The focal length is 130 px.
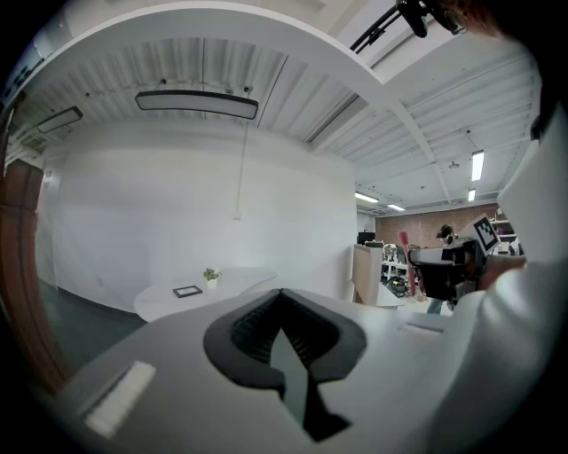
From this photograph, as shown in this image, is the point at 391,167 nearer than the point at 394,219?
Yes

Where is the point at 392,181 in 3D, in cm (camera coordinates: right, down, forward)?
(296.9, -116.8, 286.9)

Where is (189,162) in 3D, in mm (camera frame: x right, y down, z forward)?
(-1071, -729, 1300)

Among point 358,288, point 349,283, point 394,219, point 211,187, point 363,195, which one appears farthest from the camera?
point 394,219

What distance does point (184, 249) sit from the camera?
1.23 m

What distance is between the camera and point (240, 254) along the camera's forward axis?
1452mm

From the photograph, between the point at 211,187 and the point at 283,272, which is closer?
the point at 211,187

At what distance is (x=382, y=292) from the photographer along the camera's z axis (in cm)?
141.0

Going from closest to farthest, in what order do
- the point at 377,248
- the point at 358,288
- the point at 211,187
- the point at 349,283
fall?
the point at 377,248 → the point at 211,187 → the point at 358,288 → the point at 349,283

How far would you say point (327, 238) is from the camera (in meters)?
1.94

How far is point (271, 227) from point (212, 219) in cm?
68.1

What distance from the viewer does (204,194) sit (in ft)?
4.44

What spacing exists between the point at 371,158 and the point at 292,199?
1903 mm

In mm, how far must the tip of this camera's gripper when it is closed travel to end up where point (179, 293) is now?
862

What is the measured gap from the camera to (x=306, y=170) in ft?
6.22

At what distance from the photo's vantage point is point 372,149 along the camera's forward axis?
1887 mm

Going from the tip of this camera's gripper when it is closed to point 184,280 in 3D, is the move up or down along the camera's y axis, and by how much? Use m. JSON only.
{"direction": "down", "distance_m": 0.370}

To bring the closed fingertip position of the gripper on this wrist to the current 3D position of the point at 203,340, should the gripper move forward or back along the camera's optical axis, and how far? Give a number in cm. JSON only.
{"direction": "back", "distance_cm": 6.9}

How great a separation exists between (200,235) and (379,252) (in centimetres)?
191.2

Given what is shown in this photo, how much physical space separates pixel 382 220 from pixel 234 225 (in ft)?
23.85

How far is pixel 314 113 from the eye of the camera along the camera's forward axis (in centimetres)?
139.5

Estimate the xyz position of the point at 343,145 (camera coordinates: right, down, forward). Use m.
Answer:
(1.059, -1.345, 1.952)

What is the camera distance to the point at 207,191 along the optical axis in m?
1.37

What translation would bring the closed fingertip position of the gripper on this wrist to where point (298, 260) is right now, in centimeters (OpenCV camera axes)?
(22.0, 41.3, 161.3)

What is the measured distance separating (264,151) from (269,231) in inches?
42.89

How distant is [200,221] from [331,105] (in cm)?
203.4
